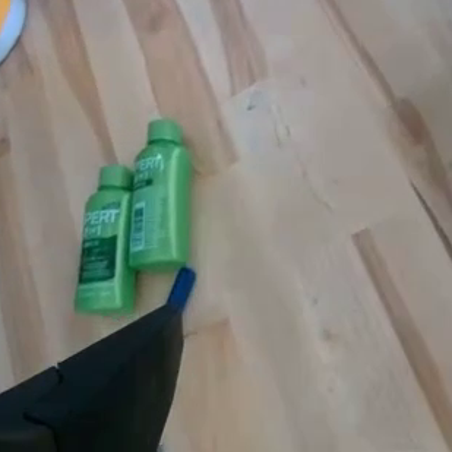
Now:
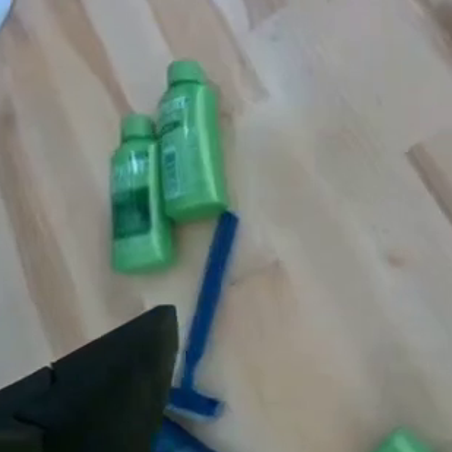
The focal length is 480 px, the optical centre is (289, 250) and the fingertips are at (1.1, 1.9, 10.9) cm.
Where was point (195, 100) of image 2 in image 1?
[169, 160]
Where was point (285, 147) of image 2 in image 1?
[247, 213]
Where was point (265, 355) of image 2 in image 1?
[203, 408]
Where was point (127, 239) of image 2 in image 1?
[92, 283]
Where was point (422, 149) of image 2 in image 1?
[367, 235]
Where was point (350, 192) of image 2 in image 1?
[298, 264]
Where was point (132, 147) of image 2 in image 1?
[106, 196]
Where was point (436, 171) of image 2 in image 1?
[378, 258]
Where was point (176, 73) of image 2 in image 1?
[155, 132]
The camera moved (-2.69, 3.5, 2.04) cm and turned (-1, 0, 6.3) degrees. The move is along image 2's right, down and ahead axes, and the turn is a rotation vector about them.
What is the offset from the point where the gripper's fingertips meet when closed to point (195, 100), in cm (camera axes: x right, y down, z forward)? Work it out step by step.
Match in image 1: (169, 160)
Lens distortion: small
Corrected for the turn = (169, 160) rotated by (1, 0, -6.3) degrees = (159, 165)
Shift in y = 165 - 100 = 65 px
Pixels from centre = 165 - 250 = -85 px
Depth = (focal length * move down - pixels from centre * move ahead) / shift = (480 * 3.5 - (-85) * 2.04) / 65 = (1680 - (-173.4)) / 65 = 1853.4 / 65 = 28.5 cm
Right of the camera = (x - centre x) * depth / focal length = (195 - 289) * 28.5 / 480 = -5.6 cm
Down from the camera = (y - centre y) * depth / focal length = (100 - 250) * 28.5 / 480 = -8.9 cm
From the fingertips = (right, down, depth) - fingertips = (-5.6, -8.9, 28.5) - (1.1, 1.9, 10.9) = (-6.7, -10.8, 17.6) cm
Between the fingers? no
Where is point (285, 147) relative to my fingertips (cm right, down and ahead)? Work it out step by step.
Match in image 1: (247, 213)
Lens distortion: small
Corrected for the turn = (247, 213) rotated by (1, 0, -6.3) degrees = (243, 209)
Shift in y = 209 - 147 = 62 px
Pixels from centre = 209 - 250 = -41 px
Depth = (focal length * move down - pixels from centre * move ahead) / shift = (480 * 3.5 - (-41) * 2.04) / 62 = (1680 - (-83.64)) / 62 = 1763.64 / 62 = 28.4 cm
Right of the camera = (x - centre x) * depth / focal length = (285 - 289) * 28.4 / 480 = -0.2 cm
Down from the camera = (y - centre y) * depth / focal length = (147 - 250) * 28.4 / 480 = -6.1 cm
From the fingertips = (right, down, depth) - fingertips = (-0.2, -6.1, 28.4) - (1.1, 1.9, 10.9) = (-1.3, -8.0, 17.5) cm
Between the fingers? no
